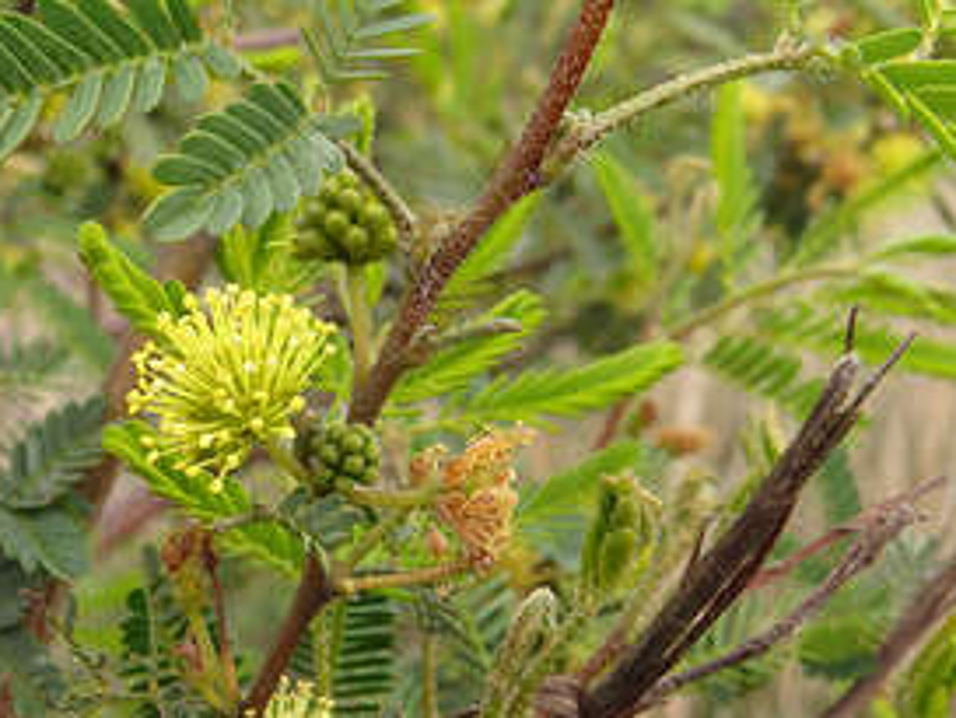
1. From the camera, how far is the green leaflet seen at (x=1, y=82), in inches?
~6.1 in
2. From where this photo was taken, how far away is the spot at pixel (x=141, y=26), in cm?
~15.7 cm
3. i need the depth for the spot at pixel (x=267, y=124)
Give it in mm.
~153 mm
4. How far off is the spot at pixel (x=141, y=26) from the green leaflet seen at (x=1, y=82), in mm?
~13 mm
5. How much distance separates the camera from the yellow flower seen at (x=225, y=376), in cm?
~15.5 cm
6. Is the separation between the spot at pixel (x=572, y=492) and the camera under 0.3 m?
yes
